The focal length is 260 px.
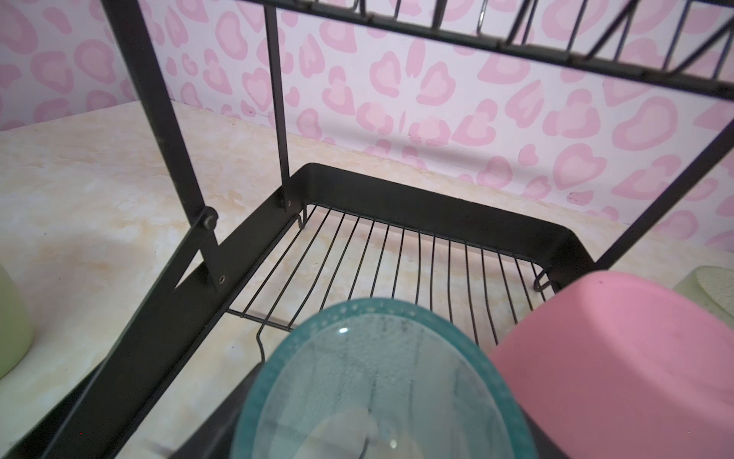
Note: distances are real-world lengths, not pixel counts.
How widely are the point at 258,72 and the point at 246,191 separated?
0.990 feet

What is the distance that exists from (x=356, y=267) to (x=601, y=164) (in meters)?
0.449

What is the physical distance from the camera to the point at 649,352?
8.6 centimetres

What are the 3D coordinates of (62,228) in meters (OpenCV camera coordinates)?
(-0.307, -0.002, 0.260)

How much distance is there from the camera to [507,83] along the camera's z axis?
40.5cm

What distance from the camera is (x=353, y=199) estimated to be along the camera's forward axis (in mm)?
292

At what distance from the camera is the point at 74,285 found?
21.6 centimetres

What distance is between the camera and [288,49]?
0.477 metres

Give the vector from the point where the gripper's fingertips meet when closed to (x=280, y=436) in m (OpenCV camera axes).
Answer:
(-0.023, 0.004, -0.021)

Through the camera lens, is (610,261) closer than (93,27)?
Yes

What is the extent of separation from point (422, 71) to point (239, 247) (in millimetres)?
403

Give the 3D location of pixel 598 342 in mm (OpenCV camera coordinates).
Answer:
(85, 38, 93)

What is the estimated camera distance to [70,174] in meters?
0.327

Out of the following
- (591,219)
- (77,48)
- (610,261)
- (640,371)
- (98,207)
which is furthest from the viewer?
(77,48)

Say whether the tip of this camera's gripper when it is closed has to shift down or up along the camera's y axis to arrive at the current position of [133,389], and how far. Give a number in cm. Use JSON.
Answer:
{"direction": "down", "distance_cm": 2.3}

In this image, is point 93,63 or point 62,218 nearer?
point 62,218

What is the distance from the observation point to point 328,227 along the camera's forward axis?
1.023ft

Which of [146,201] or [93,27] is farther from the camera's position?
[93,27]

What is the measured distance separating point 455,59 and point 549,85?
0.146 metres

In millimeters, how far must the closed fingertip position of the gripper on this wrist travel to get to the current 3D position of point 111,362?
107

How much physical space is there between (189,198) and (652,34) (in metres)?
0.553

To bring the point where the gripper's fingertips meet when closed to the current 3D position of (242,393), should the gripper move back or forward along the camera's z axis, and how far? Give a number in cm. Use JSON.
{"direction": "back", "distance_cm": 2.9}

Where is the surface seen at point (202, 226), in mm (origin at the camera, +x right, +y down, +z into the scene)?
(-87, -2, 138)

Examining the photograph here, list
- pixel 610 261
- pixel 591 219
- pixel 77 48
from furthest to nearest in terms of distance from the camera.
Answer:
pixel 77 48, pixel 591 219, pixel 610 261

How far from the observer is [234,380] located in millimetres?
179

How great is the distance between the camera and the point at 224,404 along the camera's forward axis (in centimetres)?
6.3

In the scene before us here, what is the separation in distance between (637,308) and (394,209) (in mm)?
207
